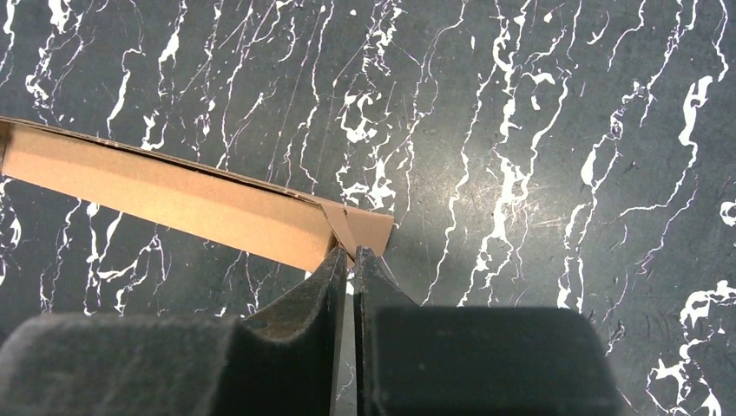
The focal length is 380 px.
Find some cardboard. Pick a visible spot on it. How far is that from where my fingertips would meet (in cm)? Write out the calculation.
Where the fingertips would meet: at (348, 256), depth: about 14.9 cm
Cardboard: at (226, 207), depth: about 17.0 cm
Forward = object depth - fingertip depth = 17.0 - 14.9 = 2.1 cm
Right of the fingertips: about -5.7 cm
Down from the fingertips: about -2.0 cm
Distance = sqrt(forward^2 + right^2 + down^2) = sqrt(2.1^2 + (-5.7)^2 + (-2.0)^2) = 6.4 cm
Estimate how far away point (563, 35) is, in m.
0.289
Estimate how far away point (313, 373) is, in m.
0.065
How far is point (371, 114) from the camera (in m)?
0.310
